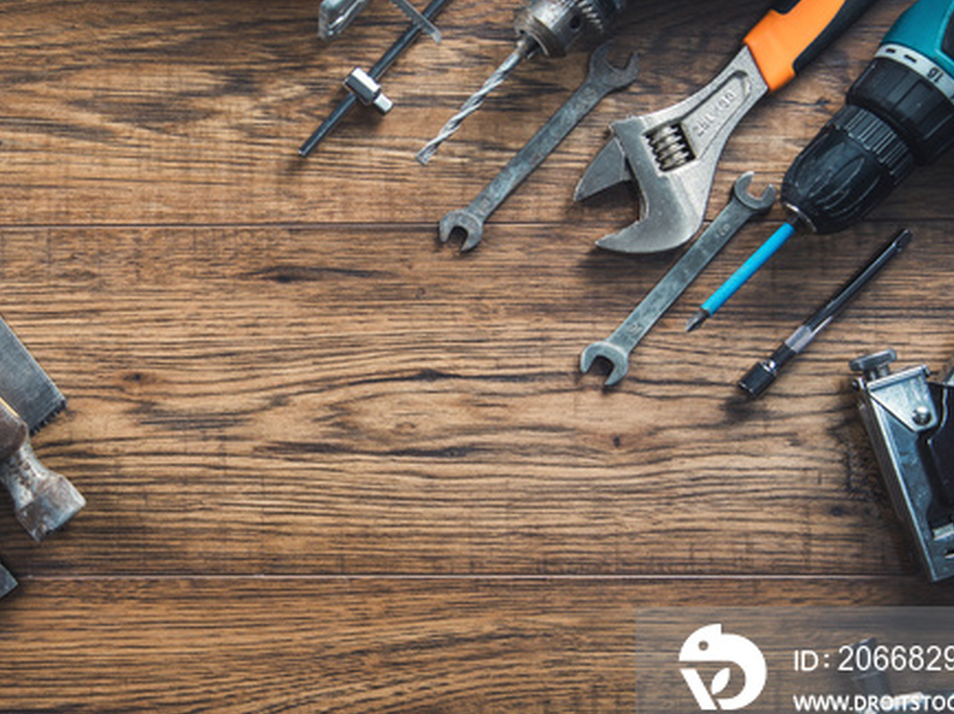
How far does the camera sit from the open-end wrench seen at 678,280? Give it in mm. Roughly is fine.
about 596 mm
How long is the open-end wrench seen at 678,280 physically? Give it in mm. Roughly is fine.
about 117 mm
